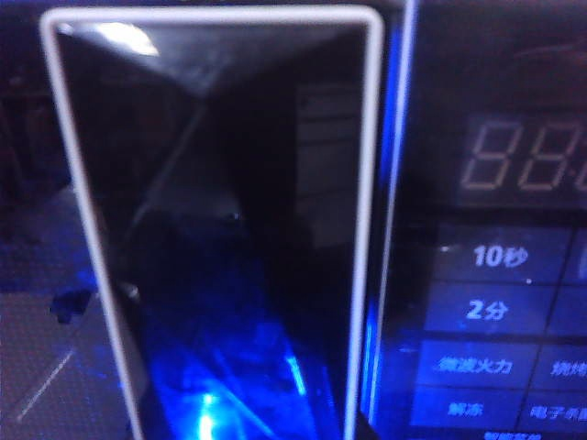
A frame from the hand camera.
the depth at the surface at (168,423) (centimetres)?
7.4 cm.
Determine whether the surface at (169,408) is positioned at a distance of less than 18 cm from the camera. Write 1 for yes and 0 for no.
1
